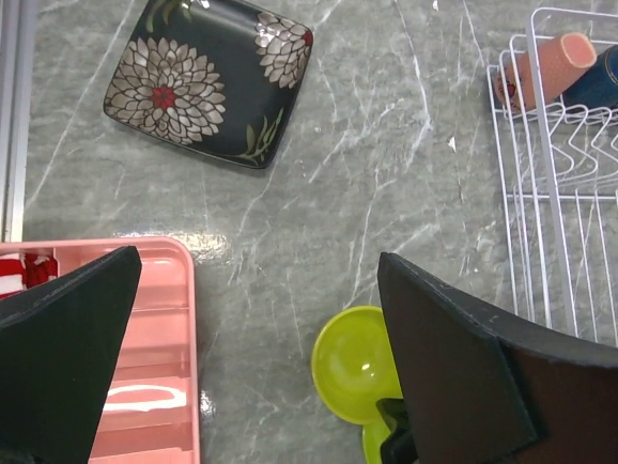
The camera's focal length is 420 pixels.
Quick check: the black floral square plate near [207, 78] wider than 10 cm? Yes
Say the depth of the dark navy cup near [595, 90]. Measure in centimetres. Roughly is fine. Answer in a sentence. Relative to the camera, the dark navy cup near [595, 90] sits at a depth of 50 cm.
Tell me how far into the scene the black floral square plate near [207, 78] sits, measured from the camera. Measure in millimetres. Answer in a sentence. The black floral square plate near [207, 78] appears at a camera distance of 485 mm.
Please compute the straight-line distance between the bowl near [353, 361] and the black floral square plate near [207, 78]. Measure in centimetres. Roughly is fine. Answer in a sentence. The direct distance between the bowl near [353, 361] and the black floral square plate near [207, 78] works out to 36 cm.
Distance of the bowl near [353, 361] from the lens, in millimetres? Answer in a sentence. The camera sees the bowl near [353, 361] at a depth of 445 mm.
